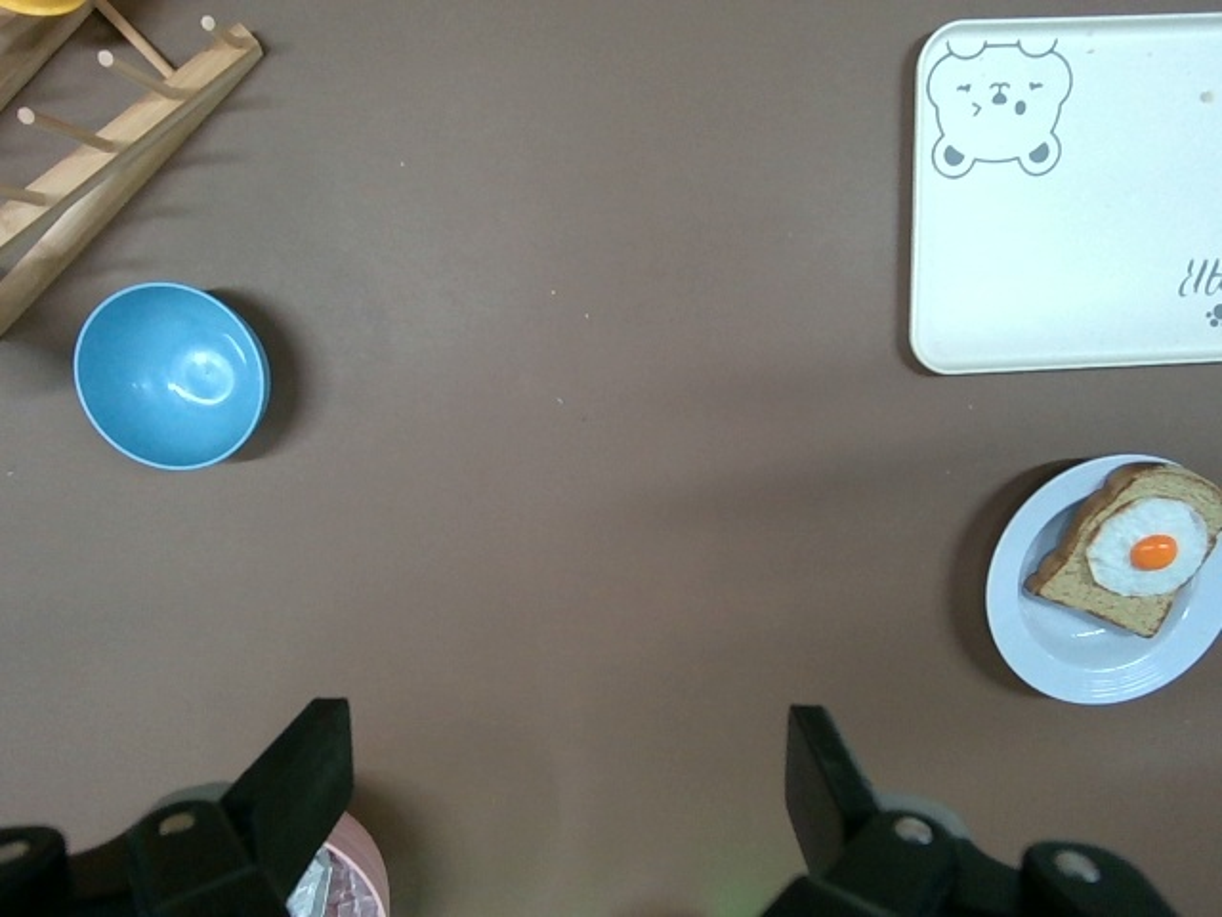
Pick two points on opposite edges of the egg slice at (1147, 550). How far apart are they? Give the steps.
Physical span ≈ 8.0 cm
Edges: (1147, 499), (1147, 595)
Apparent span = 595 - 499 = 96 px
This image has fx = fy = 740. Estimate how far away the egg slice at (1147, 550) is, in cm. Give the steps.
Distance from the camera = focal length * physical span / apparent span = 740 * 8.0 / 96 = 61.7 cm
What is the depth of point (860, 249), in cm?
59.3
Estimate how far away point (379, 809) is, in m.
0.657
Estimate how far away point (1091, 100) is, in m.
0.579
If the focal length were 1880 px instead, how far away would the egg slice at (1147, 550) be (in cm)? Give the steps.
Distance from the camera = focal length * physical span / apparent span = 1880 * 8.0 / 96 = 156.7 cm
